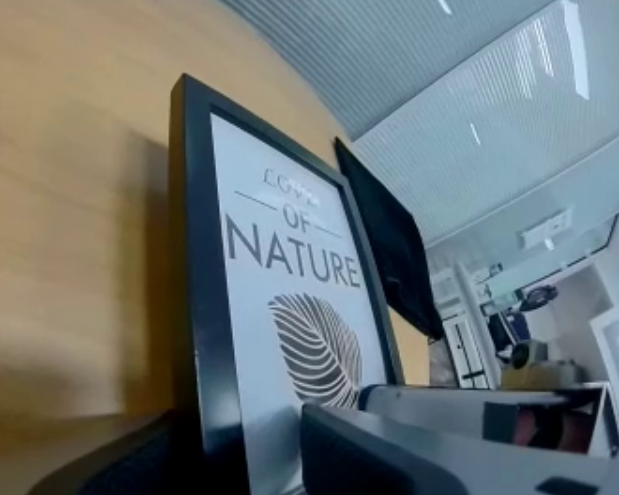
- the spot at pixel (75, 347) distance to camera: 3 in
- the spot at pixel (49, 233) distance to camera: 3 in
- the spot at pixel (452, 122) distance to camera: 52 in
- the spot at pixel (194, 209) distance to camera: 4 in
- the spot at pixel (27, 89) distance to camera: 4 in
